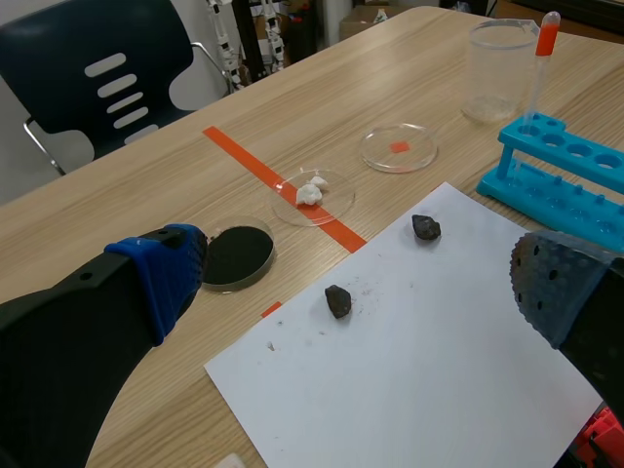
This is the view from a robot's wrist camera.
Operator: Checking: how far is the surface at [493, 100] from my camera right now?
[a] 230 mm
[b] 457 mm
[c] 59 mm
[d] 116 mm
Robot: [b] 457 mm
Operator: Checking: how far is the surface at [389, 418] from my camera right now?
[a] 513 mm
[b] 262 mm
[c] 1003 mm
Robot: [b] 262 mm
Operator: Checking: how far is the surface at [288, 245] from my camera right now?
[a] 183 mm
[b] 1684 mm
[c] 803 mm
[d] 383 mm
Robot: [d] 383 mm
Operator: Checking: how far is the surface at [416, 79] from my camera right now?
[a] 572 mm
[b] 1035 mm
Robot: [a] 572 mm
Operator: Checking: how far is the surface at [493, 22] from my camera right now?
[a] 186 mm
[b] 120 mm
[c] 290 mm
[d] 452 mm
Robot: [d] 452 mm
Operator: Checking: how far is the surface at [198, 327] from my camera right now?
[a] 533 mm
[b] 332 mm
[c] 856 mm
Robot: [b] 332 mm
